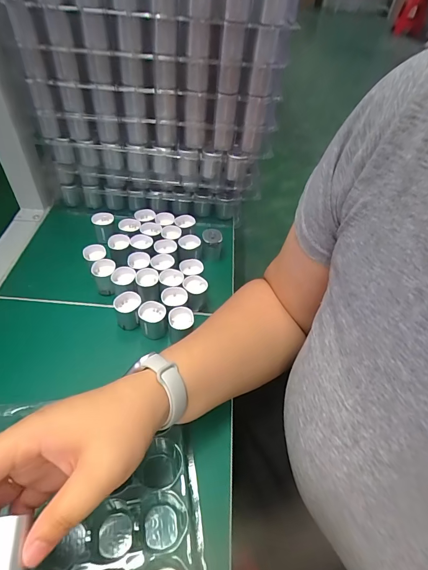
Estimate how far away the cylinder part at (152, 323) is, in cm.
38.9
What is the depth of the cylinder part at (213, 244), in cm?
48.1
